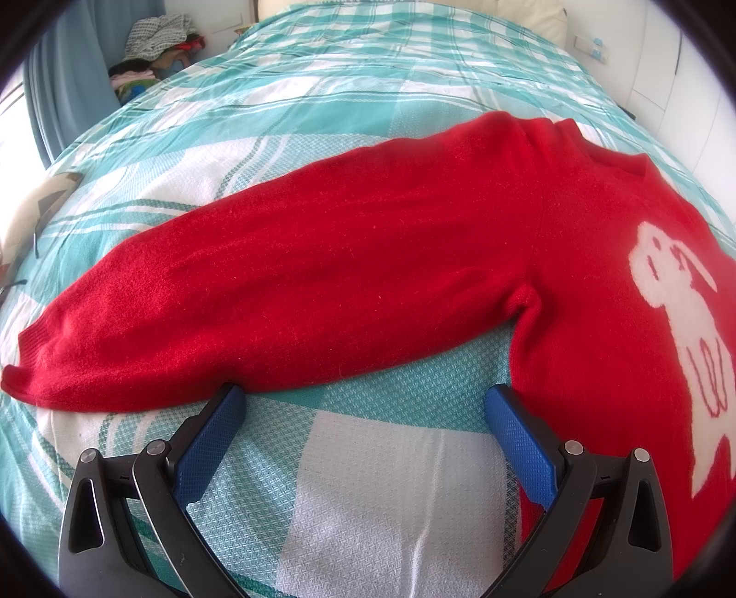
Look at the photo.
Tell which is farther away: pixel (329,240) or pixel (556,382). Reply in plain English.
Pixel (329,240) sits farther back.
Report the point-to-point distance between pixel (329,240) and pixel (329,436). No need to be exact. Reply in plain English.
They're about 0.08 metres apart.
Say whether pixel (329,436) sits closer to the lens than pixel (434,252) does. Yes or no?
Yes.
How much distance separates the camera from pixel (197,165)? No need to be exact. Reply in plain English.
About 0.17 metres from the camera.
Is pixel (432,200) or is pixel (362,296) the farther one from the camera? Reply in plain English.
I'd go with pixel (432,200).
